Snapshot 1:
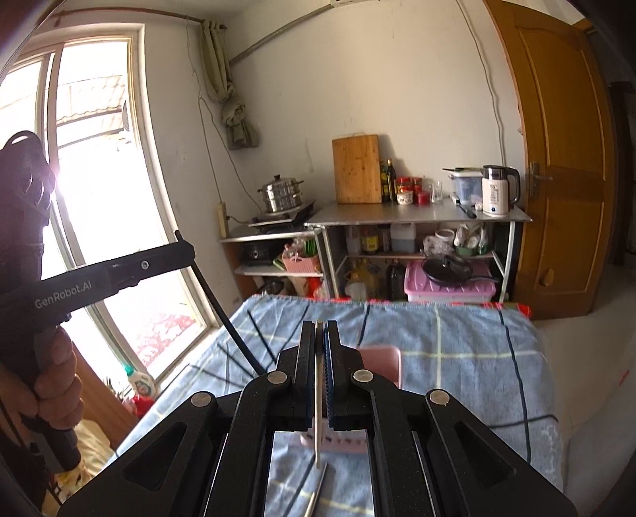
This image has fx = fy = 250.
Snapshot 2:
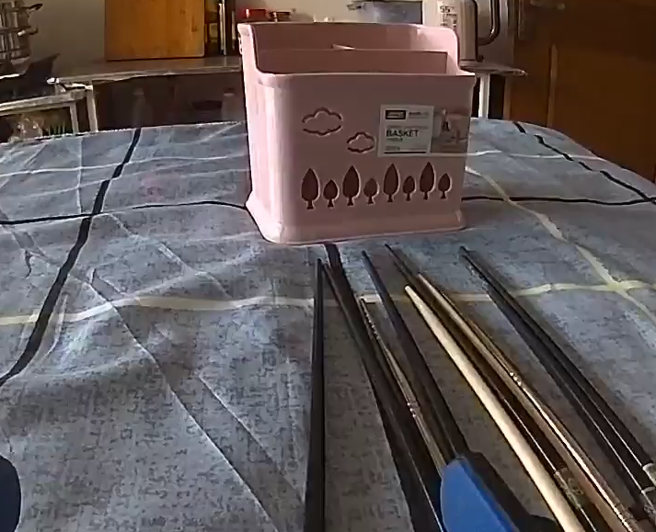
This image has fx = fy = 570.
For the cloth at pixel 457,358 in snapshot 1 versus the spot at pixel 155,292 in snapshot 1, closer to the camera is the cloth at pixel 457,358 in snapshot 1.
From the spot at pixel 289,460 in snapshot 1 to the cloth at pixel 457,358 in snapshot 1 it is 345 mm.
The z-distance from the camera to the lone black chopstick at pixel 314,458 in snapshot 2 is 192 mm.
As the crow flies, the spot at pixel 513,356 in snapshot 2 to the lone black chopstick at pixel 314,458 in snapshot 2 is 115 mm.
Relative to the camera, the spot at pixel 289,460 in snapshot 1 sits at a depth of 284 mm.
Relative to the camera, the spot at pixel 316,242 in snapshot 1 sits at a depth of 1332 mm.
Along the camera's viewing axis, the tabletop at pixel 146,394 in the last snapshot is 219 mm out.
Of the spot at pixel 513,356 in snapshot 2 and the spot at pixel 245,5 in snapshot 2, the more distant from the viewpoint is the spot at pixel 245,5 in snapshot 2.
